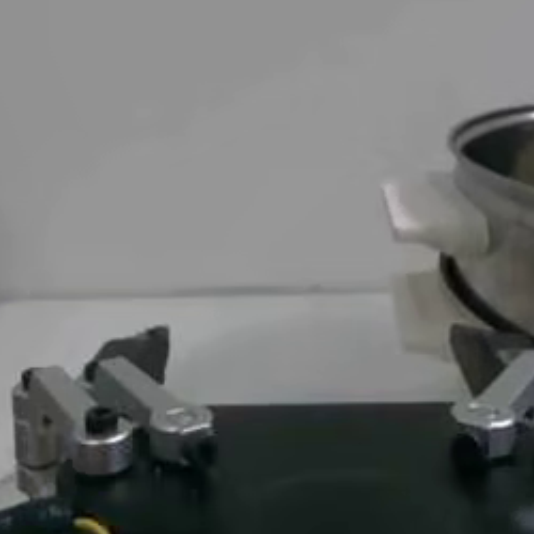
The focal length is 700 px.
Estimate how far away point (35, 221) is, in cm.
70.1
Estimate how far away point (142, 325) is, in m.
0.654
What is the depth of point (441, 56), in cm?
65.0
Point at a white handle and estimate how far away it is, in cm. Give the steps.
Position in the image: (436, 218)
Opposite edges: (389, 214), (481, 214)
Apparent span = 481 - 389 = 92 px
Real span ~ 4.5 cm
Distance from the camera = focal length * real span / apparent span = 700 * 4.5 / 92 = 34.2 cm
